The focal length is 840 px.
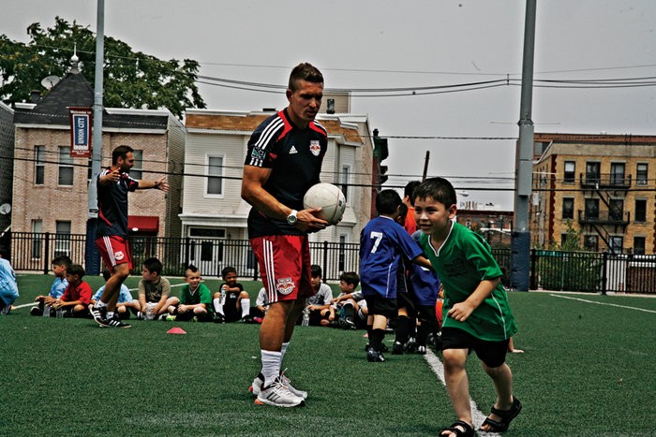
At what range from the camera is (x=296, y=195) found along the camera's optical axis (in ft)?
18.6

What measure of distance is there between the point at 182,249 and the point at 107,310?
24283 millimetres

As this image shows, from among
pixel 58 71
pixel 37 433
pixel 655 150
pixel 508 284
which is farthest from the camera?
pixel 655 150

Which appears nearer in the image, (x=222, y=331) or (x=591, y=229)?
(x=222, y=331)

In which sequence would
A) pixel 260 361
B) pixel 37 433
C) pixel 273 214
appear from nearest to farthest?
pixel 37 433, pixel 273 214, pixel 260 361

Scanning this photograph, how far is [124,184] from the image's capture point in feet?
32.2

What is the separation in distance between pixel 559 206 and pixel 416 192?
74765 millimetres

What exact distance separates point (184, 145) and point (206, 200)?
4706 mm

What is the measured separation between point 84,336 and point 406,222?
368cm

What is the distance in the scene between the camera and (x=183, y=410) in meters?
4.95

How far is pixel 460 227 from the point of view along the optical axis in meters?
4.71

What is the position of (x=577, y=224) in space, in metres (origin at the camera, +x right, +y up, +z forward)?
(22.35, -0.50, 75.56)

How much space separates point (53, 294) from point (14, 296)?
91cm

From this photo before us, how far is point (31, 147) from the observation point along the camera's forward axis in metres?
41.0

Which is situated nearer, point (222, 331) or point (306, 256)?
point (306, 256)

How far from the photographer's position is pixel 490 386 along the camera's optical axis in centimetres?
642

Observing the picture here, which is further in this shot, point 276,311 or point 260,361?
point 260,361

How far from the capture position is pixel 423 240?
488 centimetres

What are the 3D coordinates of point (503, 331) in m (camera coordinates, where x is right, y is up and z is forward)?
(0.96, -0.62, 4.62)

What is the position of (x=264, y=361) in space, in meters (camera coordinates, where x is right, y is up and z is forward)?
(-0.41, -0.92, 5.42)

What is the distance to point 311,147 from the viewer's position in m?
5.66

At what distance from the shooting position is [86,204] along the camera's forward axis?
41562mm

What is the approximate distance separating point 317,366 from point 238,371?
32.5 inches
